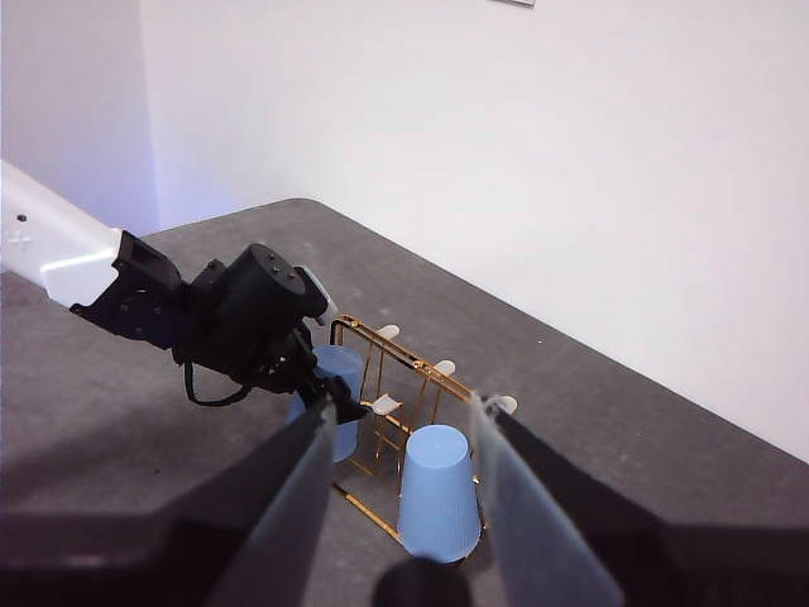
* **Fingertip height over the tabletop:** 43.7 centimeters
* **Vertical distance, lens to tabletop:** 53.3 centimeters
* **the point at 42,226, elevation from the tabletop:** 32.2 centimeters
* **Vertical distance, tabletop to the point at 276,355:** 20.7 centimeters
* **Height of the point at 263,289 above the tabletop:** 27.6 centimeters
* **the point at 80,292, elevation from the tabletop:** 27.4 centimeters
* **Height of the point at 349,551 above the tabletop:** 0.0 centimeters
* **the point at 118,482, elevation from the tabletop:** 0.0 centimeters
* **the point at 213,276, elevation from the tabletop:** 26.8 centimeters
